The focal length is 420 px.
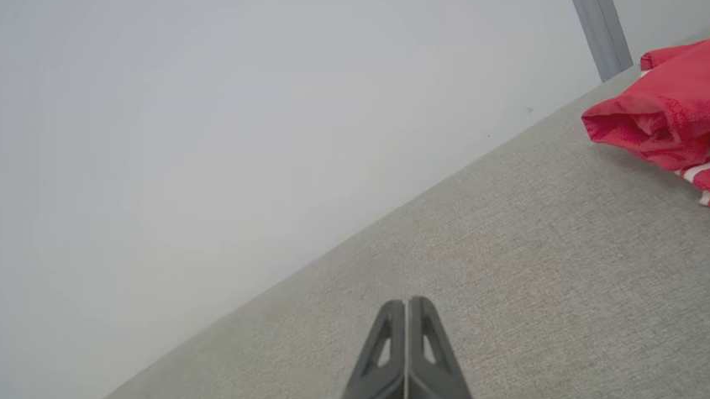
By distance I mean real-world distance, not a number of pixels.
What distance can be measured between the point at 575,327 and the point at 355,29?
454 mm

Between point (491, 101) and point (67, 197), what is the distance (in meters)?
0.586

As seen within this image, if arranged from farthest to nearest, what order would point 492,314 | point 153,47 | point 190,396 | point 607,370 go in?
point 153,47 > point 190,396 > point 492,314 > point 607,370

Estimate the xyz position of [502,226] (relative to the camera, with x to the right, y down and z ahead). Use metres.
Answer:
(0.110, 0.020, 0.299)

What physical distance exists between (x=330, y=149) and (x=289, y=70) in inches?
4.41

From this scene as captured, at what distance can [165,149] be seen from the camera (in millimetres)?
574

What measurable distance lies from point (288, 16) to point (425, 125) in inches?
8.64

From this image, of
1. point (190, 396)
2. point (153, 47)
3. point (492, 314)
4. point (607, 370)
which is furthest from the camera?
point (153, 47)

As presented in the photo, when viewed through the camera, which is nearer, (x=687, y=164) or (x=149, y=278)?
(x=687, y=164)

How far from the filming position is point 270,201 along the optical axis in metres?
0.607

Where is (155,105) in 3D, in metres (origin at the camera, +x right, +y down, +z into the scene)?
(-0.248, -0.117, 0.556)

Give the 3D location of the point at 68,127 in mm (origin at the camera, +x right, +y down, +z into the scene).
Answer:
(-358, -89, 560)

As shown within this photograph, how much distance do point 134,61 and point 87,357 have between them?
17.63 inches

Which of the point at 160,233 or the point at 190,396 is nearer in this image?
the point at 190,396

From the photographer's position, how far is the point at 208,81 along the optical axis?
0.550 m

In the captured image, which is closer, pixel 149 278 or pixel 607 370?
pixel 607 370

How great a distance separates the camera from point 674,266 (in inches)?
7.48

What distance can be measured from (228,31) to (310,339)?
388mm

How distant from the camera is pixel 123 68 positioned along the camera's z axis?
1.776 feet

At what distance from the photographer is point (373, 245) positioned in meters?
0.408

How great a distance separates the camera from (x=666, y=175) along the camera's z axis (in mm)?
241

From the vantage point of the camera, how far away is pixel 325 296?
0.388 meters

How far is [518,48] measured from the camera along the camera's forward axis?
21.93 inches
